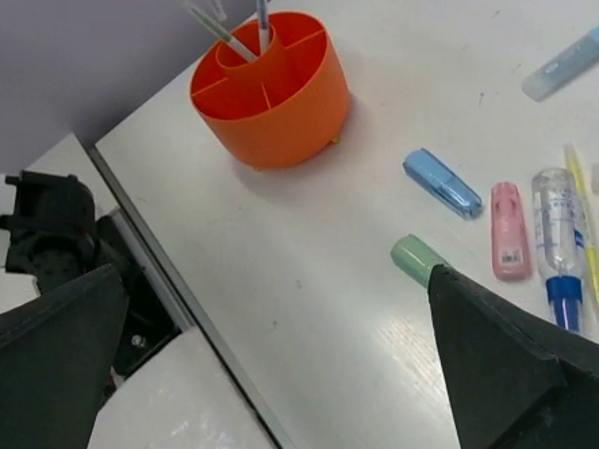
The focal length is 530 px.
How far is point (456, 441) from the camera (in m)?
0.357
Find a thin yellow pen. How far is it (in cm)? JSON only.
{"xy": [584, 230], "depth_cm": 38.7}
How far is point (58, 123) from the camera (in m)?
0.720
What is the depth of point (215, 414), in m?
0.430
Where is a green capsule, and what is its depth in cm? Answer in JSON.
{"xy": [418, 257], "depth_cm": 43.0}
